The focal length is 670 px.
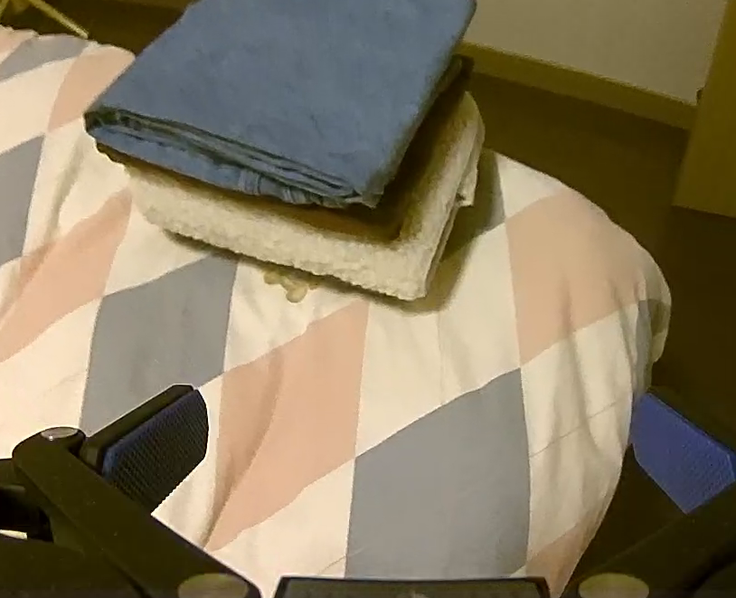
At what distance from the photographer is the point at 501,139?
4.691ft

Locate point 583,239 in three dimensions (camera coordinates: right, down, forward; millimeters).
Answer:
(185, -50, 560)

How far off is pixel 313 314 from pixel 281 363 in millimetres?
51

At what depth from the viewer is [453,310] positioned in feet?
1.771

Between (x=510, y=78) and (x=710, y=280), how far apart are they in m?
0.699

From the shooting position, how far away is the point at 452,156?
52.8 centimetres

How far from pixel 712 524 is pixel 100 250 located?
634mm

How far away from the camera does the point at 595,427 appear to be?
47.6cm

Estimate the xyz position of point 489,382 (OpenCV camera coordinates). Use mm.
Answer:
(89, 62, 494)

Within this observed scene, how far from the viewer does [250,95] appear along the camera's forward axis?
0.470 m

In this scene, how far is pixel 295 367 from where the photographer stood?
1.764 ft

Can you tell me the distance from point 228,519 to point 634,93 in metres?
1.333

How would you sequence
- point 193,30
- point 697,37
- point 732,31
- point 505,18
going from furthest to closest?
point 505,18 → point 697,37 → point 732,31 → point 193,30

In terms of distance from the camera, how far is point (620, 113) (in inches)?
56.55

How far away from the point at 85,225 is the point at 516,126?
106.2 cm

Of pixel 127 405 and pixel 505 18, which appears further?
pixel 505 18

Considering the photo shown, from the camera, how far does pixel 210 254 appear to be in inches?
24.10

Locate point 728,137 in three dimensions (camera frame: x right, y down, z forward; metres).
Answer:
(0.676, -0.293, 1.115)

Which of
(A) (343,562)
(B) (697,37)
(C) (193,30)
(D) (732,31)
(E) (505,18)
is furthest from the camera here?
(E) (505,18)

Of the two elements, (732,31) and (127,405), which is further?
(732,31)

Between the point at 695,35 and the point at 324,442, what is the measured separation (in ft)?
4.107

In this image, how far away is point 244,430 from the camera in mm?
510

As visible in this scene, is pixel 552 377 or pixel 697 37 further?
pixel 697 37
